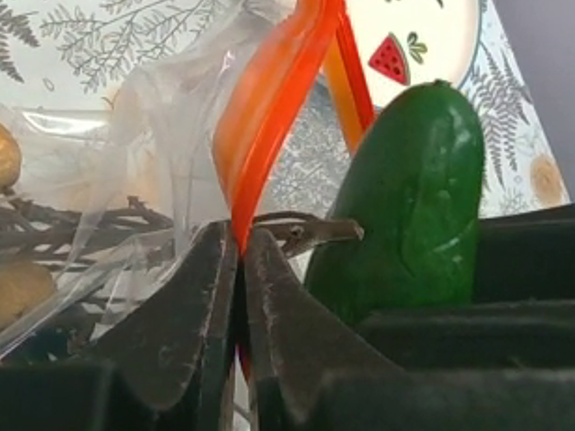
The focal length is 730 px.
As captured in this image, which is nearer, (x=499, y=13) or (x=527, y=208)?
(x=527, y=208)

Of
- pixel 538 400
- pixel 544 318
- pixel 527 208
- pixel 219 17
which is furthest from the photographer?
pixel 527 208

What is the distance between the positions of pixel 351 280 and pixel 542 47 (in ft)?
1.582

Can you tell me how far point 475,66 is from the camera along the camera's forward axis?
1.742 feet

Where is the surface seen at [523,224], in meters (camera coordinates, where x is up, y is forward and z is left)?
(-0.002, 0.207, -0.065)

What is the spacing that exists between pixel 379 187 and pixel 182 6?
237 millimetres

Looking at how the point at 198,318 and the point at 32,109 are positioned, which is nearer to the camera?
the point at 198,318

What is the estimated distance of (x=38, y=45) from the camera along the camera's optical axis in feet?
1.045

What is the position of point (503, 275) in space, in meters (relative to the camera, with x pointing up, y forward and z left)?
(-0.017, 0.213, -0.061)

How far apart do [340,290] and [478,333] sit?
0.033 metres

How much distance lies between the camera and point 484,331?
166 millimetres

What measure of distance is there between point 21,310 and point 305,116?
22.0cm

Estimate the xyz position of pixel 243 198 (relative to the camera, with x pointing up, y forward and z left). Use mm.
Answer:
(3, 131, 8)

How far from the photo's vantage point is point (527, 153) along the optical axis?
55.5cm

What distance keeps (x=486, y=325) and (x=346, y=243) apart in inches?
1.44

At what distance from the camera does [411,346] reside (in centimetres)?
17.0

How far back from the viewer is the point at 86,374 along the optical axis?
4.0 cm

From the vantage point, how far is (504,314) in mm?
167

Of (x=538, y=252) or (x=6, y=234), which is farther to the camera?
(x=6, y=234)

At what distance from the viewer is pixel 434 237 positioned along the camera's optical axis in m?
0.169

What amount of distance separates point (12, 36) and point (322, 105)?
0.597ft

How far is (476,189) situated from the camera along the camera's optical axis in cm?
17.2

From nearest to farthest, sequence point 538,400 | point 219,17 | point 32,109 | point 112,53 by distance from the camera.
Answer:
point 538,400
point 32,109
point 112,53
point 219,17
